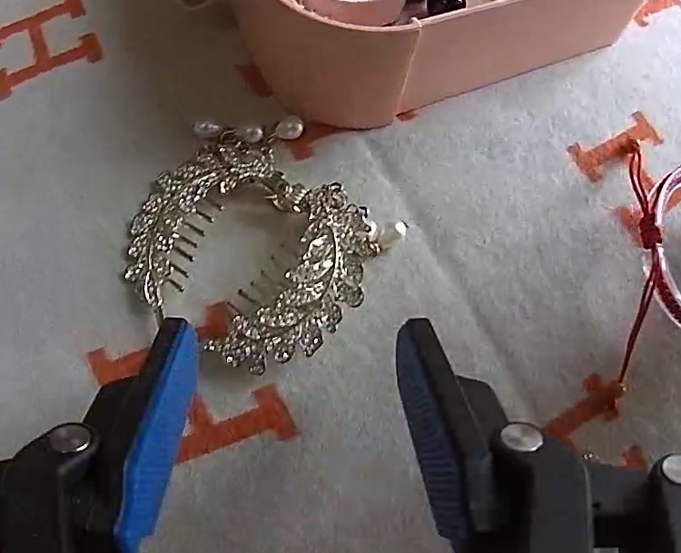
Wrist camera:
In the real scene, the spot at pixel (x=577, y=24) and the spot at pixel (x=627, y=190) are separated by 6.3 centimetres, point to point.
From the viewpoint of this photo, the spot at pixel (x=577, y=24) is 17.8 centimetres away.
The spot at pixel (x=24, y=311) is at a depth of 15.5 centimetres.
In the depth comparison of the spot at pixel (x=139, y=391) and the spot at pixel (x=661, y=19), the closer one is the spot at pixel (x=139, y=391).
